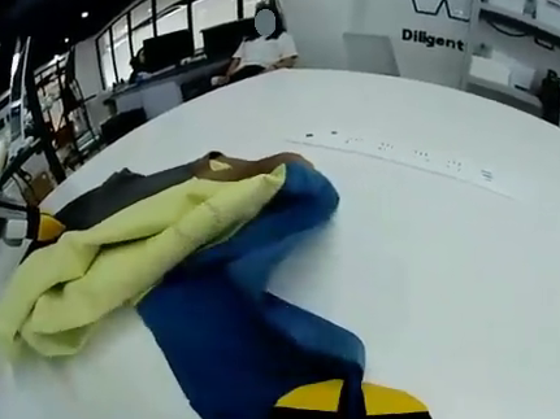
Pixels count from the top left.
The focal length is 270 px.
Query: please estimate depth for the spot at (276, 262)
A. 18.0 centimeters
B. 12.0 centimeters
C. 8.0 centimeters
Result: A
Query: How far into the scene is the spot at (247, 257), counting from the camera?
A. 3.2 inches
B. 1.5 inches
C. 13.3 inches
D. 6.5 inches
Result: D
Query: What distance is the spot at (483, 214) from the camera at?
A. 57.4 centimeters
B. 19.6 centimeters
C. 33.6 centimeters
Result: B
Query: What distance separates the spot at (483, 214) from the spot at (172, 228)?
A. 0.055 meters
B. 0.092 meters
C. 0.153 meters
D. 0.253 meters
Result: D
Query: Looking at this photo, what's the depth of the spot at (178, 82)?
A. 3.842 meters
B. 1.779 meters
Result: B
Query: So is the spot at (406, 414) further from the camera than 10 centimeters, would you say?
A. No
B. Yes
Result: A
